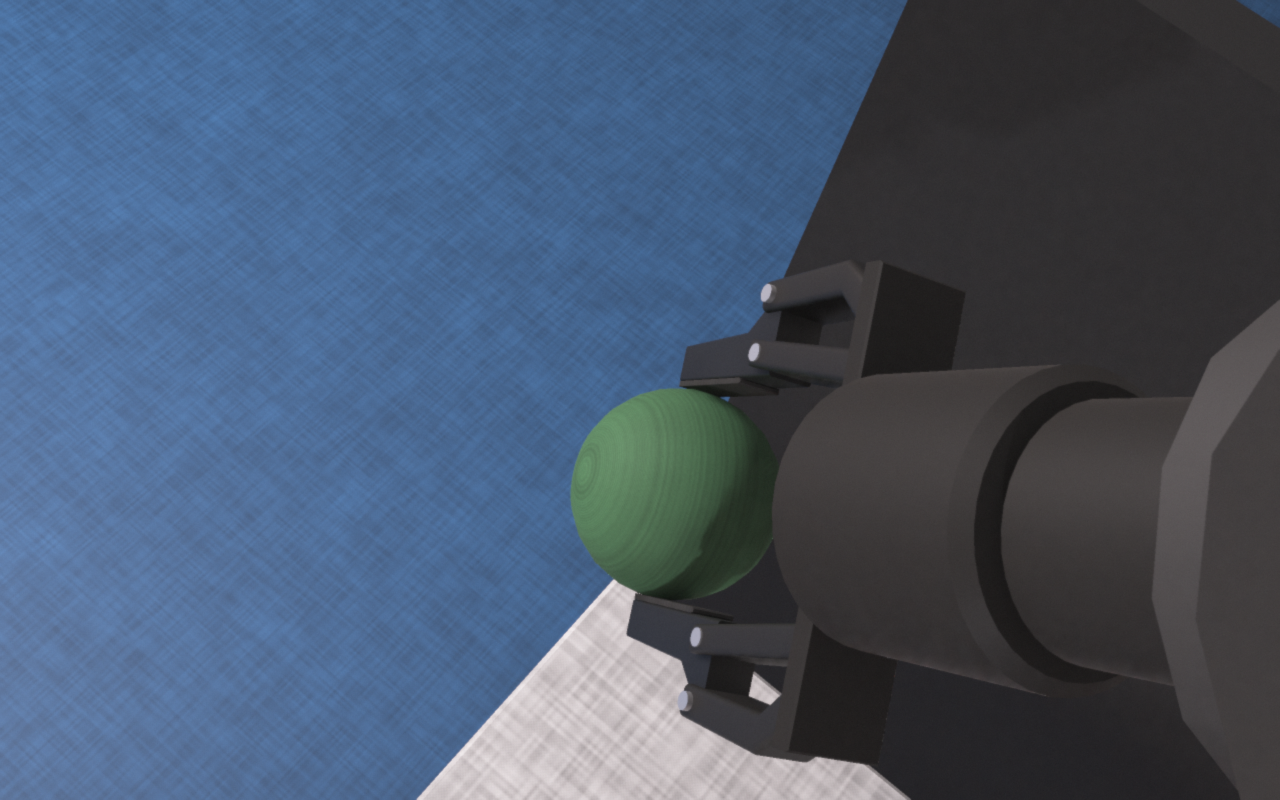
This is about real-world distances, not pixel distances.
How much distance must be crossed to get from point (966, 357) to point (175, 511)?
0.949m

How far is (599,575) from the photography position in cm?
126.8

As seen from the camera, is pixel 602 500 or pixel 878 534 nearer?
pixel 878 534

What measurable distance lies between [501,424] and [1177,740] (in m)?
0.881

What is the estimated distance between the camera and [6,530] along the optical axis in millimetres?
1200

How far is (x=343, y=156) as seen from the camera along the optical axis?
1.450m

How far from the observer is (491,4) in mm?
1587

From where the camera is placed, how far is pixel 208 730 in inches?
45.12

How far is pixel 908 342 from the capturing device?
0.957ft

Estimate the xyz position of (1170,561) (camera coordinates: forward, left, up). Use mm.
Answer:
(173, -67, -20)

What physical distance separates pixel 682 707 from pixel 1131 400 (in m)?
0.140

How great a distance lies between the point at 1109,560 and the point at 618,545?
0.164m

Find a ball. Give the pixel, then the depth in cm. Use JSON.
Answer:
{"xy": [675, 494], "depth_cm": 33.9}

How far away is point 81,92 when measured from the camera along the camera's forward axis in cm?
143.6

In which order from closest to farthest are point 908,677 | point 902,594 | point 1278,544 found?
1. point 1278,544
2. point 902,594
3. point 908,677

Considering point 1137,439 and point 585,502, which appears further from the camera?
point 585,502

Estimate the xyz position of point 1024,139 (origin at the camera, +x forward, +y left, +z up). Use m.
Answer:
(0.376, -0.106, 0.072)

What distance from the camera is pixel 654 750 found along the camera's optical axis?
520 millimetres
